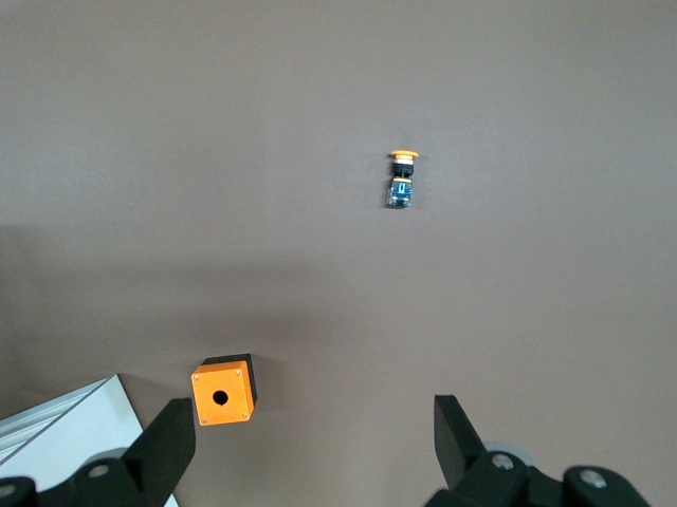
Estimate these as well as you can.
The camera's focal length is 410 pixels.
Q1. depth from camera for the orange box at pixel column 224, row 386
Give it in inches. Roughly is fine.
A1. 23

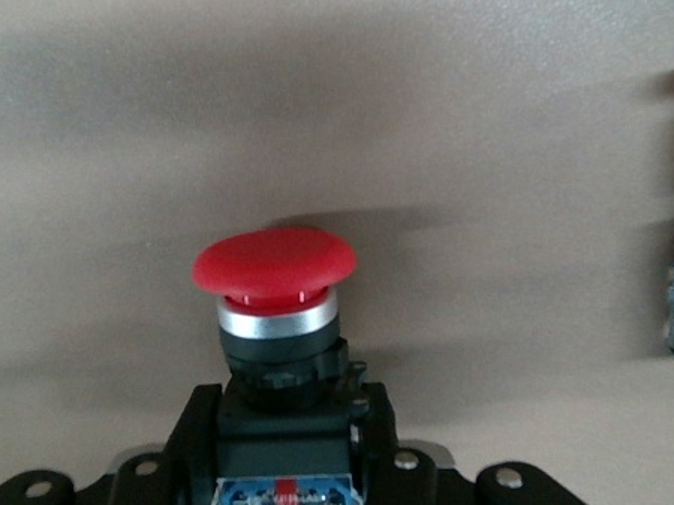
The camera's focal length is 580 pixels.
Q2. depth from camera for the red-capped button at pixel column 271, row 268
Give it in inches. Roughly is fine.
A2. 5

